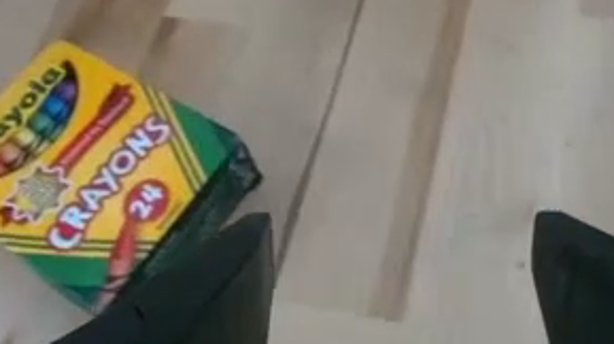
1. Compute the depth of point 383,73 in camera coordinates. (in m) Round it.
0.27 m
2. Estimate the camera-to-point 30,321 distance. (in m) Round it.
0.24 m
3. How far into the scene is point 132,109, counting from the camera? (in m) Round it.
0.25 m
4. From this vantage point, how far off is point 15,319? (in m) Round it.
0.24 m
